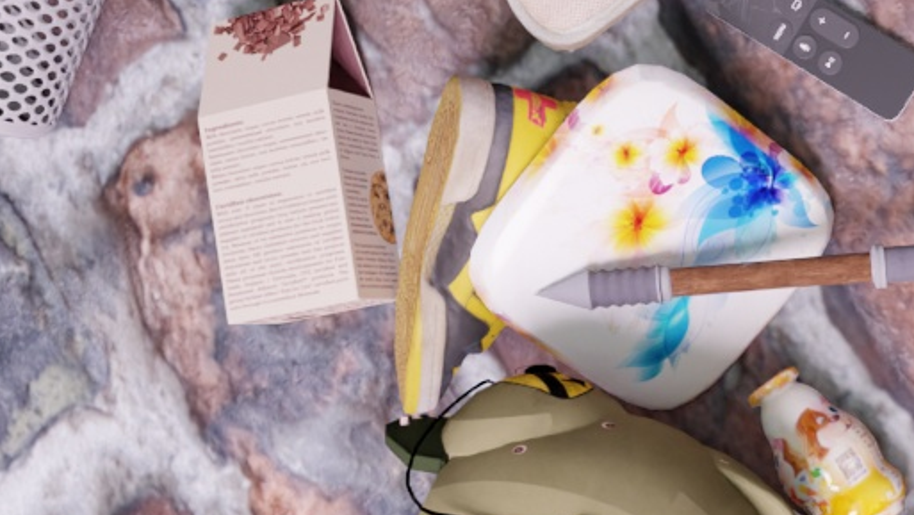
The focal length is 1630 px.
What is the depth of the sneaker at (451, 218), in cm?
103.5
